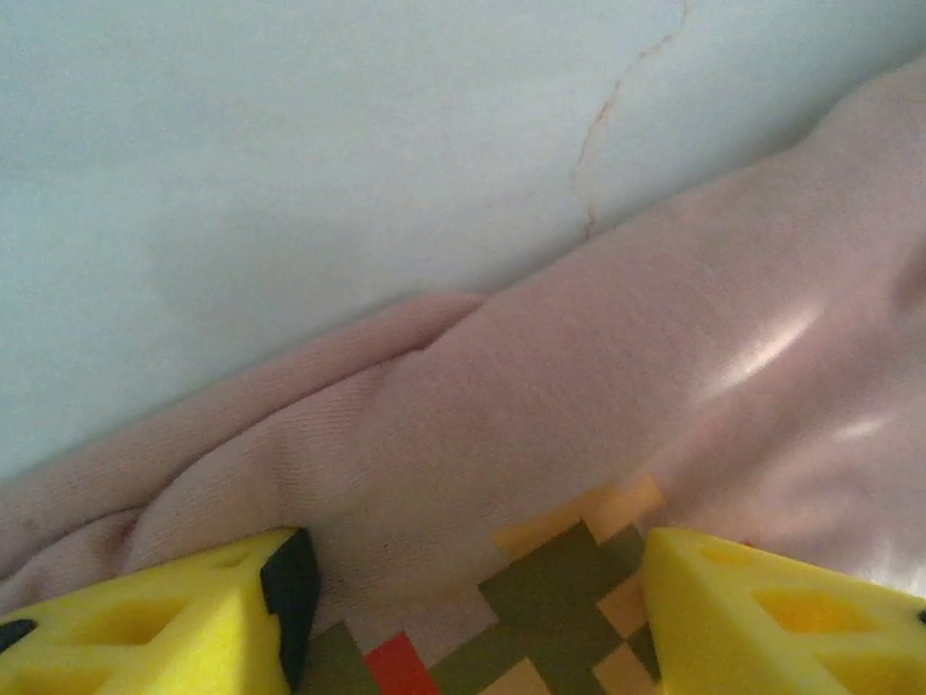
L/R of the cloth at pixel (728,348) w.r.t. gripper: right
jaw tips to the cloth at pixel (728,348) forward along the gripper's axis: 0.7 inches
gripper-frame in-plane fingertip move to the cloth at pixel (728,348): right by 1.7 inches, then up by 1.2 inches
